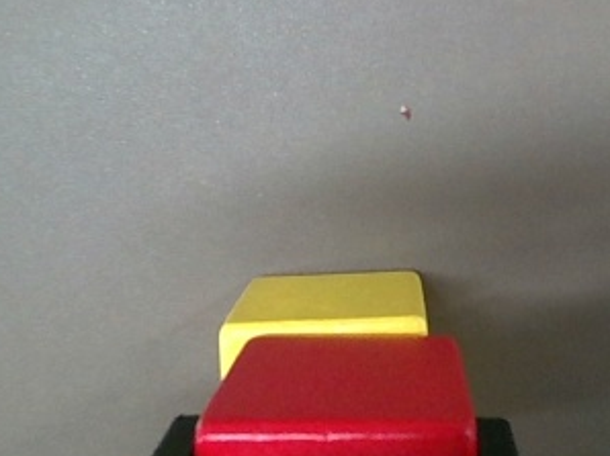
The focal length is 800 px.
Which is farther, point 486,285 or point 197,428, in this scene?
point 486,285

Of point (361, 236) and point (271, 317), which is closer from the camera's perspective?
point (271, 317)

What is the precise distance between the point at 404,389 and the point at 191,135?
0.354 ft

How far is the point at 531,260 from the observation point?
0.229 metres

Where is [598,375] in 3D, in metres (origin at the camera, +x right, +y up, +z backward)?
(0.088, -0.044, -0.234)

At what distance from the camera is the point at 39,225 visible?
0.237 meters

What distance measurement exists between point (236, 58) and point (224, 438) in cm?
11.8

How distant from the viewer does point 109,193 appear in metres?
0.233

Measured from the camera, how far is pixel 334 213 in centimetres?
23.0

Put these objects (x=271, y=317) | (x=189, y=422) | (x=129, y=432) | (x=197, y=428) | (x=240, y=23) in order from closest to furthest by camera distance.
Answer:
(x=197, y=428) → (x=189, y=422) → (x=271, y=317) → (x=240, y=23) → (x=129, y=432)

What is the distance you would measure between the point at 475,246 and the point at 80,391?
0.124 meters

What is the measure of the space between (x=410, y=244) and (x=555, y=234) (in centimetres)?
4.3

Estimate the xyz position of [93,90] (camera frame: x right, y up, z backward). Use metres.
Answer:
(-0.059, 0.039, -0.228)

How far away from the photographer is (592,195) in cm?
22.4

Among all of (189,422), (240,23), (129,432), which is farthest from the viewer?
(129,432)

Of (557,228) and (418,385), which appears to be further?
(557,228)

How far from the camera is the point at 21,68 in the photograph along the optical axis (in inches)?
9.01

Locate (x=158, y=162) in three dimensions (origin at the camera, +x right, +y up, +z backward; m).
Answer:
(-0.041, 0.019, -0.231)

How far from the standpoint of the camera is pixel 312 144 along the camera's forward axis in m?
0.227

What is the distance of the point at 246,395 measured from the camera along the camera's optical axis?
0.152 m

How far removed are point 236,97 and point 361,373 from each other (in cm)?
9.7

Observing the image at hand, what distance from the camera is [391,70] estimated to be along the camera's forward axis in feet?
0.725

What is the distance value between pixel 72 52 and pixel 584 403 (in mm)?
181
